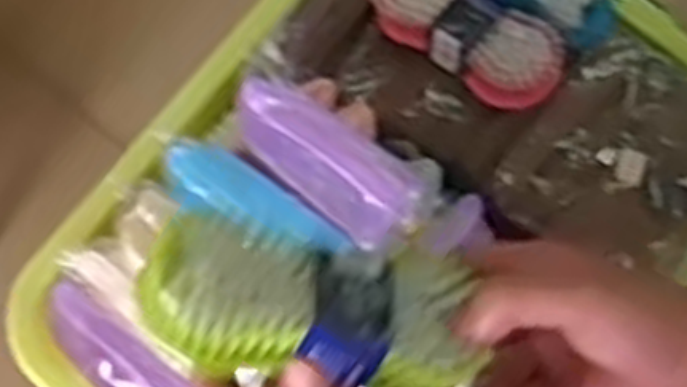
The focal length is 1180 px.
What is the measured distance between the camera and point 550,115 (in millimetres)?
861

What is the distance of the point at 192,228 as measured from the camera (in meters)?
0.51

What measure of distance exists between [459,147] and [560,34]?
0.346 ft

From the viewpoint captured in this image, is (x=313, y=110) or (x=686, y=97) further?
(x=686, y=97)

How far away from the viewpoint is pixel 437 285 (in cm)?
53.2

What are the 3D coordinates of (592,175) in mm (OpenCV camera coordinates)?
(175, -12, 853)

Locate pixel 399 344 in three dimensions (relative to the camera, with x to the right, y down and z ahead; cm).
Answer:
(2.3, 6.4, 50.7)

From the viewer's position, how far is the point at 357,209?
761 mm

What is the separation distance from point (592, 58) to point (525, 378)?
1.281ft

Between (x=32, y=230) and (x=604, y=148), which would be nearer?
(x=604, y=148)

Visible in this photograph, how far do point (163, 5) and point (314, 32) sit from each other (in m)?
0.86

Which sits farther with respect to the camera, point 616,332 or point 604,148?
point 604,148

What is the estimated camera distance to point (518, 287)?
0.51 m

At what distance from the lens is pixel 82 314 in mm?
816

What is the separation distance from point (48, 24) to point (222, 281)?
4.042ft

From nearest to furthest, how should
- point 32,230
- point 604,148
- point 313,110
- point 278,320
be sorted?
point 278,320, point 313,110, point 604,148, point 32,230

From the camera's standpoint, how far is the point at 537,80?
0.84 metres

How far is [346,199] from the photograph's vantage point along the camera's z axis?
2.503 feet

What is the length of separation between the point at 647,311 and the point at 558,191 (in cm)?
34.1

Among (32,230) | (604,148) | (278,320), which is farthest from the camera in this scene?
(32,230)

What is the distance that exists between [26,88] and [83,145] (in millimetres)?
123

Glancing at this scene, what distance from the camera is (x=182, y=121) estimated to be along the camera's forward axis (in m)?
0.88

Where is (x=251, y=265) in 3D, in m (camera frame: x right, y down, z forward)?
(-0.040, 0.031, 0.505)
